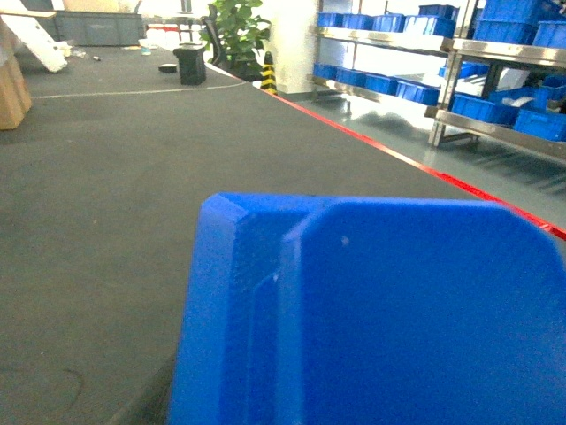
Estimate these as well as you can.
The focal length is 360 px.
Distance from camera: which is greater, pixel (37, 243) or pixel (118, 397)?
pixel (37, 243)

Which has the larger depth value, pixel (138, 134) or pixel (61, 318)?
pixel (138, 134)

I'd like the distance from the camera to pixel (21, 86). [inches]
39.4

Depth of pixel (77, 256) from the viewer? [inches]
18.0

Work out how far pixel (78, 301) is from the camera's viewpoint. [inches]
15.3

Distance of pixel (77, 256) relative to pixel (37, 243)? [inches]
2.8

